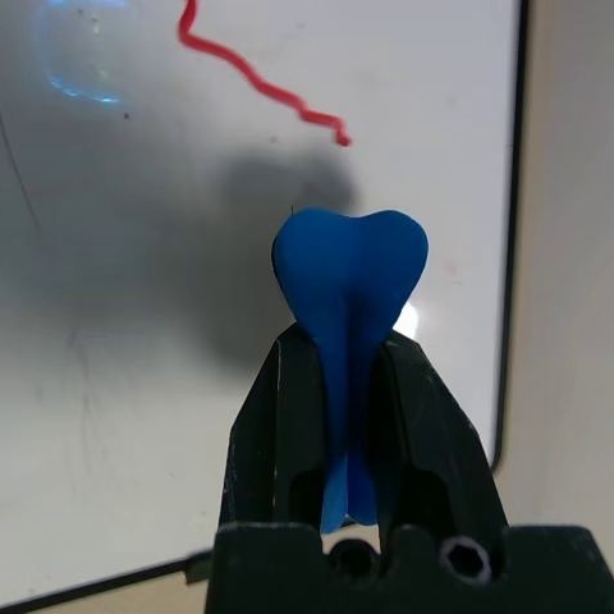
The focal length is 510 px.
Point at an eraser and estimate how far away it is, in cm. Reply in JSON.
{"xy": [349, 275], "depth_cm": 10.8}
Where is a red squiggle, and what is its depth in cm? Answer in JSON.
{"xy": [259, 83], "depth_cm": 12.3}
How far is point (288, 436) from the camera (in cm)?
8.2
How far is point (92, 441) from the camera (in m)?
0.138
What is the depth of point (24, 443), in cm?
13.3
